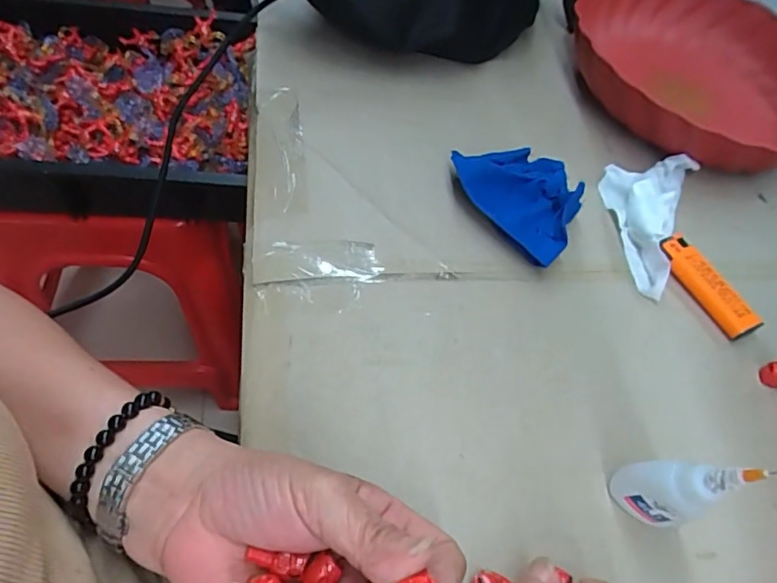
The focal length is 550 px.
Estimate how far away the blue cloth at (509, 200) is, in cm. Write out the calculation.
Endpoints: (452, 151), (560, 254)
Actual span ≈ 10.3 cm
Span in the image = √((560 − 452)² + (254 − 151)²) = 149 px
Distance from the camera = focal length × actual span ÷ span in the image = 550 × 10.3 ÷ 149 = 38.0 cm
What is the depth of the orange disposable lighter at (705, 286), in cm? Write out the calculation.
Endpoints: (664, 240), (748, 333)
Actual span ≈ 8.3 cm
Span in the image = √((748 − 664)² + (333 − 240)²) = 125 px
Distance from the camera = focal length × actual span ÷ span in the image = 550 × 8.3 ÷ 125 = 36.5 cm
